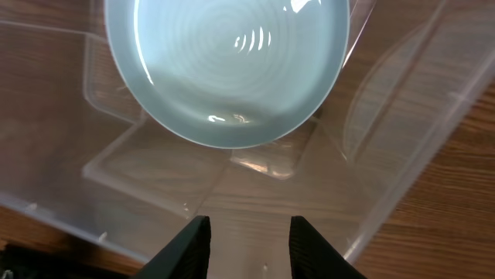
How far off is the light blue bowl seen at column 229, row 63 from the fingertips in each gripper direction? In inches, please.
=> Go 0.6 in to the left, 1.5 in up and 6.5 in forward.
Estimate how far the container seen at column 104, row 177 sits to the left or right of the gripper tips. In inches, please.
=> Close to 7.3 in to the left.
Would the container remain out ahead of the end effector after it moves 3 in forward?
=> yes
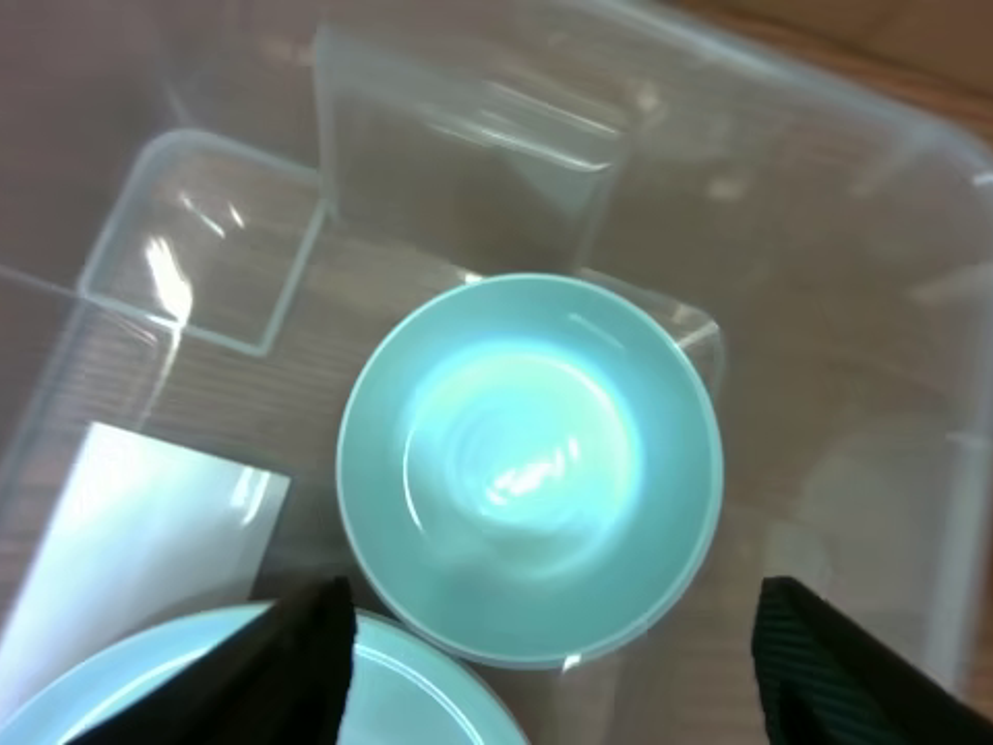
How far off is the container seen at column 205, row 179 from the fingertips in each gripper direction? In inches, please.
=> Go 5.3 in to the left, 1.2 in up and 7.8 in forward.
Estimate how far the white plate seen at column 416, row 702 sits to the left or right of the gripper tips. In inches, please.
=> Close to 1.7 in to the left.
Would the light blue bowl seen at column 532, row 452 remain out ahead of the end effector after it moves 4 in forward?
=> yes
